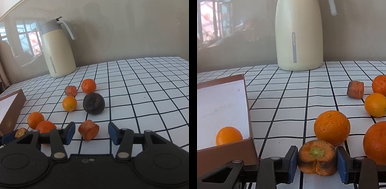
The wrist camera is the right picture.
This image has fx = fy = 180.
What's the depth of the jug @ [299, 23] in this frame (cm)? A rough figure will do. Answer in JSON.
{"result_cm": 42}
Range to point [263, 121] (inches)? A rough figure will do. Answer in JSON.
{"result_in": 10}
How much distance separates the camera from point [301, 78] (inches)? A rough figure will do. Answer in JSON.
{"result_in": 16}
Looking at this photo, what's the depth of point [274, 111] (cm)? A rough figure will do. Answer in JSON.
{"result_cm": 27}
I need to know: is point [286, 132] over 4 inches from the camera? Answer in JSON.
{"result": true}
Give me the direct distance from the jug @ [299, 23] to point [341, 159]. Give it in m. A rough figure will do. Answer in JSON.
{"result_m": 0.39}
